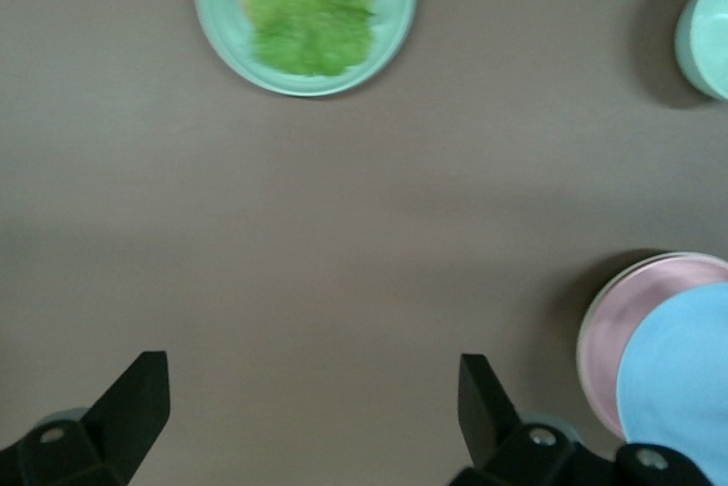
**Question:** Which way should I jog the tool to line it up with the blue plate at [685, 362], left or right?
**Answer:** right

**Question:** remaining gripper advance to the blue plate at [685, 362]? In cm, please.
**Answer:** 27.5

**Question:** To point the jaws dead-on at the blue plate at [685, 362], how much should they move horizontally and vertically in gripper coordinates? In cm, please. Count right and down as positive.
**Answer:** [32.1, 11.4]

